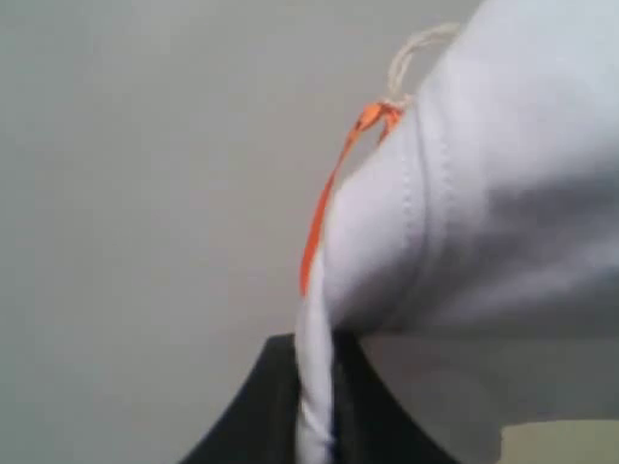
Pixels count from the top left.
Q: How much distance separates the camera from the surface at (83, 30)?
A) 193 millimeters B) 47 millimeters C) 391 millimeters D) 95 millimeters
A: C
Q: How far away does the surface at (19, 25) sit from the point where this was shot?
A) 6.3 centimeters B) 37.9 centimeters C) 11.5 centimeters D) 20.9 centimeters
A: B
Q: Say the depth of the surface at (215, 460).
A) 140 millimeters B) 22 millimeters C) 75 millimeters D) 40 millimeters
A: C
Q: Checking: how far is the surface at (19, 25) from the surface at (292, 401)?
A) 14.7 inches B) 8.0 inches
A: A
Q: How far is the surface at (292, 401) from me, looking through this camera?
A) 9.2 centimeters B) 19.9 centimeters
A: A
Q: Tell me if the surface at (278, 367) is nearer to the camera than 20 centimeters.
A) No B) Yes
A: B
